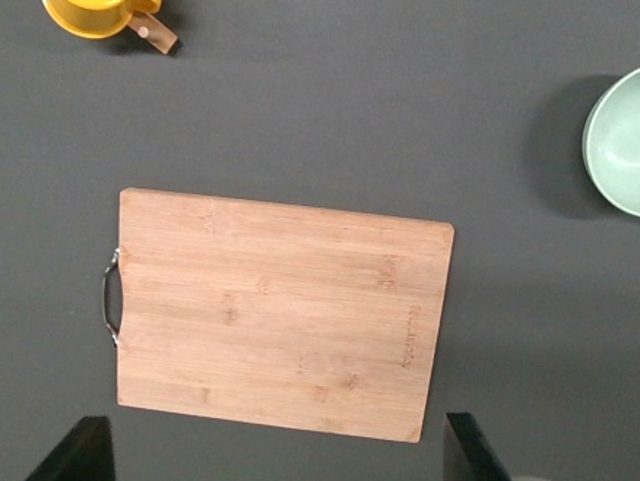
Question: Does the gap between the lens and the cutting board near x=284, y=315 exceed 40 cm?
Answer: yes

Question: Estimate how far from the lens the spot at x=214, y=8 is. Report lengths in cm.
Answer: I'd say 52.4 cm.

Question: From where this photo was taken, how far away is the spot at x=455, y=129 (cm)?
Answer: 54.0 cm, roughly.

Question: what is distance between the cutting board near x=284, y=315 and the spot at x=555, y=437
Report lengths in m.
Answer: That's roughly 0.321 m.

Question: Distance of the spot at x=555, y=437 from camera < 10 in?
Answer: no

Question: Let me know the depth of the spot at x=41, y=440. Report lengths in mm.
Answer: Looks like 641 mm.

